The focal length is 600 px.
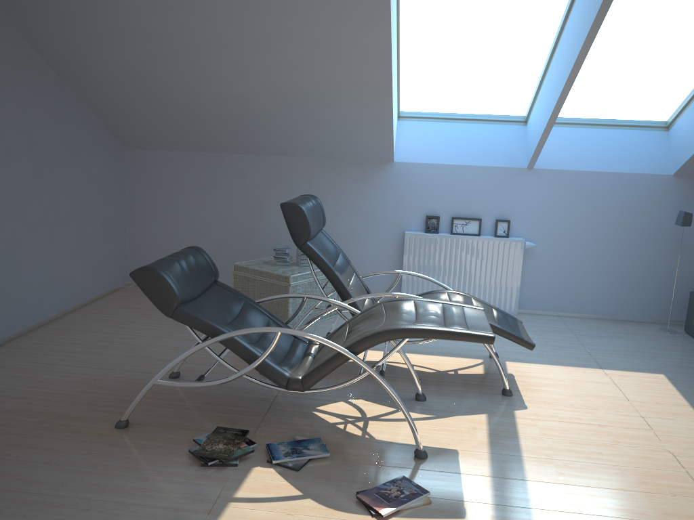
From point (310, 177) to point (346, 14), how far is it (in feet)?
7.74

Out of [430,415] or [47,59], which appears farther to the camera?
[47,59]

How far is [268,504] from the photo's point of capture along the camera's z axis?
110 inches

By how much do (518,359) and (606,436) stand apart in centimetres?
130

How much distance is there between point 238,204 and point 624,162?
13.0 ft

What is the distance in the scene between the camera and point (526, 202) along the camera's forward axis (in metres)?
6.07

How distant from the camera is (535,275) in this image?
20.3 ft

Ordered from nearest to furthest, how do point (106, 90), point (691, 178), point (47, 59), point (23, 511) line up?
point (23, 511) → point (47, 59) → point (106, 90) → point (691, 178)

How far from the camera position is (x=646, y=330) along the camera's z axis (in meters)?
5.86

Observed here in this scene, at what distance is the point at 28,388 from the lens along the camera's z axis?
3933mm

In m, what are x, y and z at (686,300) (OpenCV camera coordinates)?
(3.42, 0.41, 6.06)

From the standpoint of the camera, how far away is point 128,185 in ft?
21.4

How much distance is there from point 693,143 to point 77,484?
5.55 metres

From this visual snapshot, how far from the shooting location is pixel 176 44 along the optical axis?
4600 mm

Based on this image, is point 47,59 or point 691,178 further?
point 691,178

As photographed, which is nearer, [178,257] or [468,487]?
[468,487]

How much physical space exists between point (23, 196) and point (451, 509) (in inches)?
160

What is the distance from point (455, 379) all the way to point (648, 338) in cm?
234

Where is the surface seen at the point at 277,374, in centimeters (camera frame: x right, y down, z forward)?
(-39, 64, 334)

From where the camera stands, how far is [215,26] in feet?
14.3

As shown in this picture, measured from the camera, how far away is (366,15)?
161 inches

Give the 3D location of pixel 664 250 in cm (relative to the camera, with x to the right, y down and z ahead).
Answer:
(317, -10, 600)

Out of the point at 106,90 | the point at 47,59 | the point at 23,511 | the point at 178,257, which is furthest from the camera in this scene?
the point at 106,90
